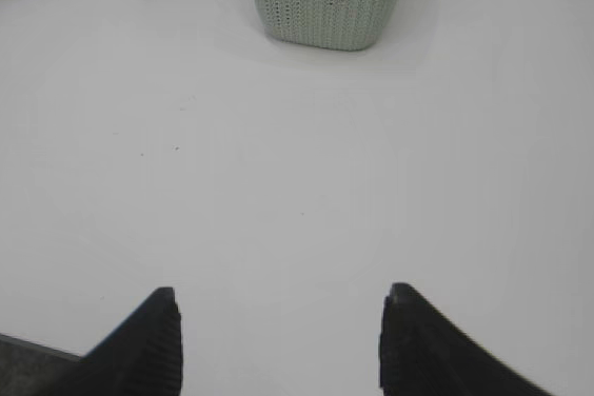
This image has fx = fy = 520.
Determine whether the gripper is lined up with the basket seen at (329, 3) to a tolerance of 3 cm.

no

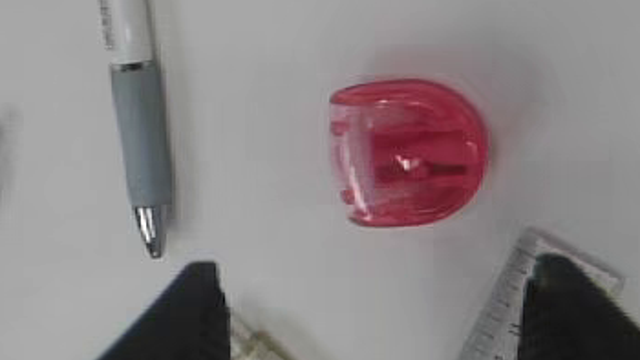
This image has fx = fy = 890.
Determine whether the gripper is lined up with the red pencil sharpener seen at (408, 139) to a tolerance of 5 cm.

yes

